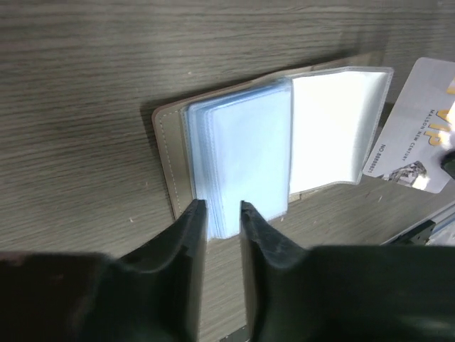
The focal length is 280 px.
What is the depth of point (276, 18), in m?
0.148
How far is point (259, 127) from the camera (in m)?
0.158
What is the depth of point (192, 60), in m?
0.134
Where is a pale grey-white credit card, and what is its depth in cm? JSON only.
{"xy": [416, 128], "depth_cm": 17.5}
